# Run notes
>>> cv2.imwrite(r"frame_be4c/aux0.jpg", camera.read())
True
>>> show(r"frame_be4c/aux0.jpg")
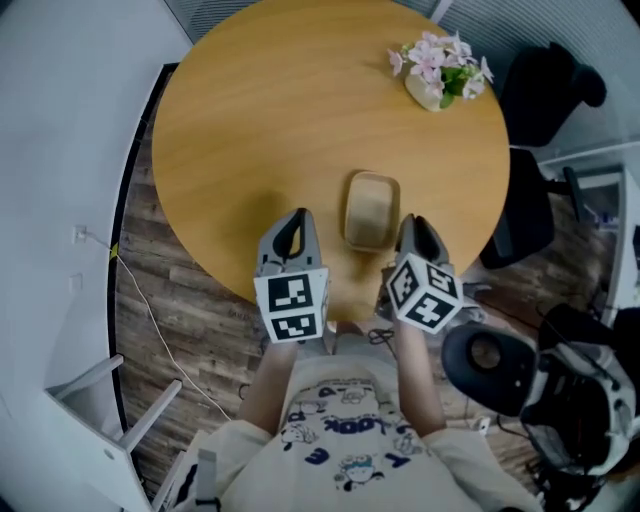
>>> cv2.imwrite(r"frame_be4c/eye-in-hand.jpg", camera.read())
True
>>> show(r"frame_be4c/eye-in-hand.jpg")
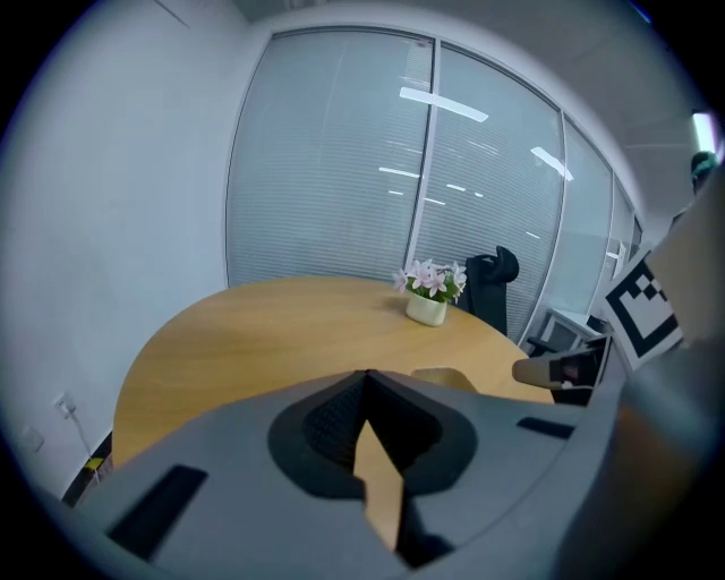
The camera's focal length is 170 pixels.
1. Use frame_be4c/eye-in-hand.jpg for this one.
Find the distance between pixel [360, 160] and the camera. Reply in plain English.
Around 27.4 in.
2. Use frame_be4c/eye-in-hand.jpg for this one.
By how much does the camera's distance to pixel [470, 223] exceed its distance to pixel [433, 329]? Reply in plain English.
Depth difference is 13.0 in.
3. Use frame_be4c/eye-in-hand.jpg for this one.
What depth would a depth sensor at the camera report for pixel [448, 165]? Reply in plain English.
Roughly 27.4 in from the viewpoint.
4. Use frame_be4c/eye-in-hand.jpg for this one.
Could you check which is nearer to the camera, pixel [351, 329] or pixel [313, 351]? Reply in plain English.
Pixel [313, 351] sits closer.
